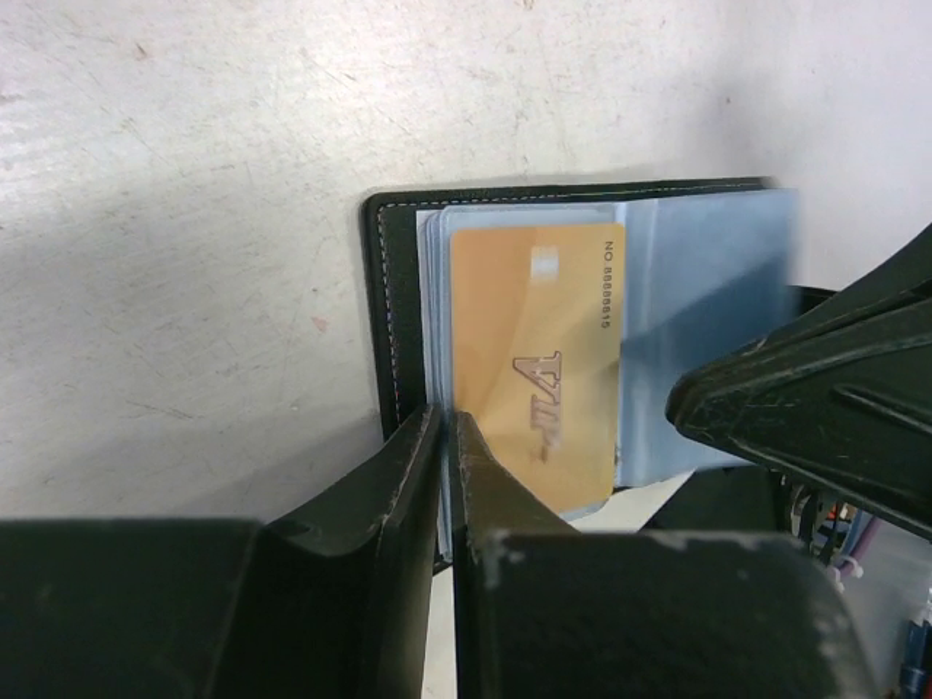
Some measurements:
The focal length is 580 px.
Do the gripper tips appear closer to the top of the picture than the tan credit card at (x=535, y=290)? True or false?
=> False.
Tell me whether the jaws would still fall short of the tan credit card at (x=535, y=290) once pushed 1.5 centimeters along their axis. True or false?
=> true
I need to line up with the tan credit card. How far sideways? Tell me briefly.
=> 2.4 centimeters right, approximately.
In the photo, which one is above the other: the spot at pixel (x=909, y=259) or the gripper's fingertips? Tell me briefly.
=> In the photo, the spot at pixel (x=909, y=259) is above the gripper's fingertips.
